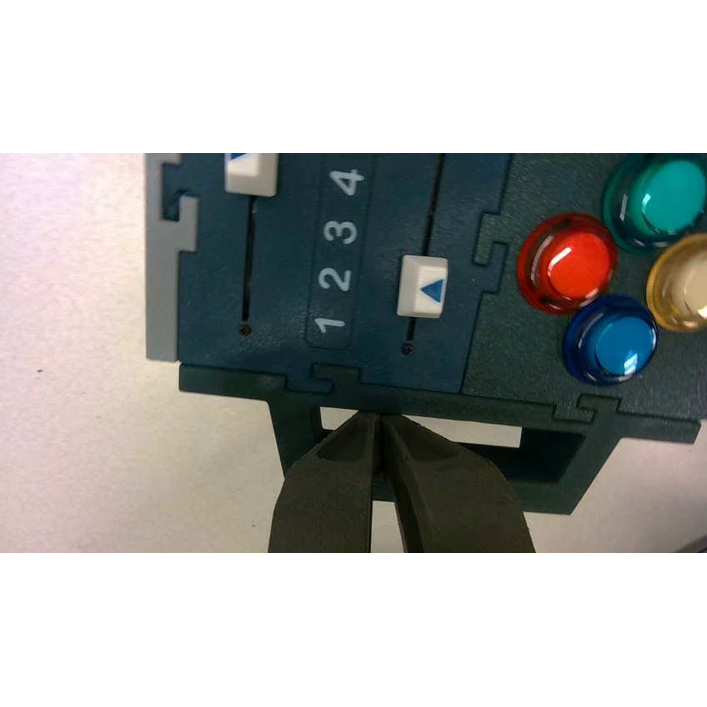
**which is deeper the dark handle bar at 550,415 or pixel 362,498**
The farther one is the dark handle bar at 550,415.

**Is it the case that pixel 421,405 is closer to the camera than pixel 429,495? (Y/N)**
N

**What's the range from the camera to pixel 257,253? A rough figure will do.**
I'd estimate 11 cm.

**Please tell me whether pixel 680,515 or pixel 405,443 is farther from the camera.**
Pixel 680,515 lies farther out.

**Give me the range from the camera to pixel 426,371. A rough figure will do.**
Looks like 12 cm.

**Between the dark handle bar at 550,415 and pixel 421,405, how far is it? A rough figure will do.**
About 5 cm apart.

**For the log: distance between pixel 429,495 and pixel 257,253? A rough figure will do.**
I get 8 cm.

